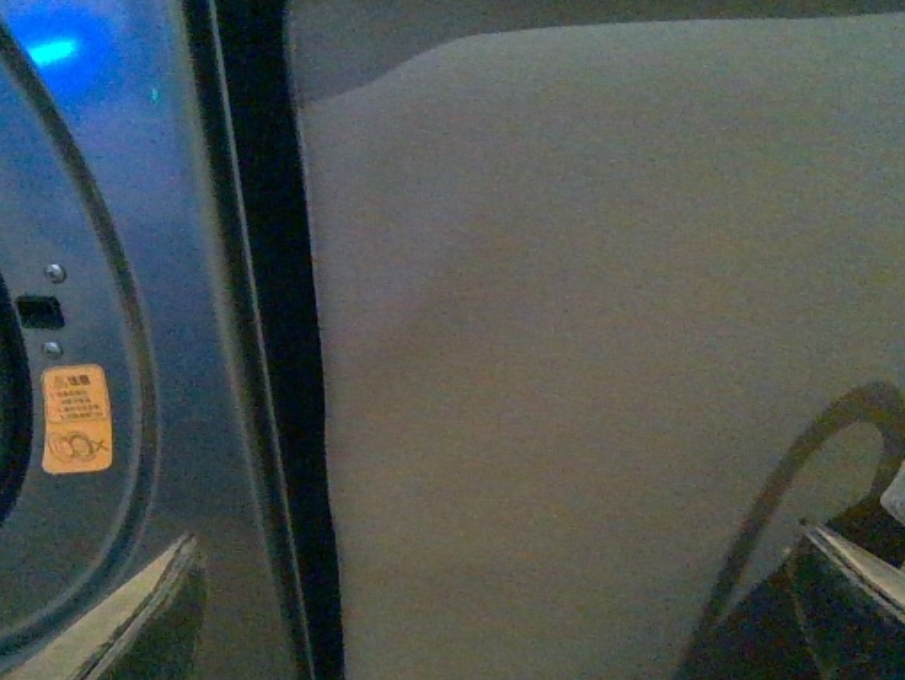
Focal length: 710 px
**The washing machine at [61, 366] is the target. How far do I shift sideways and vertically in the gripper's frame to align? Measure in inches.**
You'd move 7.1 inches to the left and 3.5 inches down.

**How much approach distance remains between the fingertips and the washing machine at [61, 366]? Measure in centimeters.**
21.5 centimeters in the pointing direction.

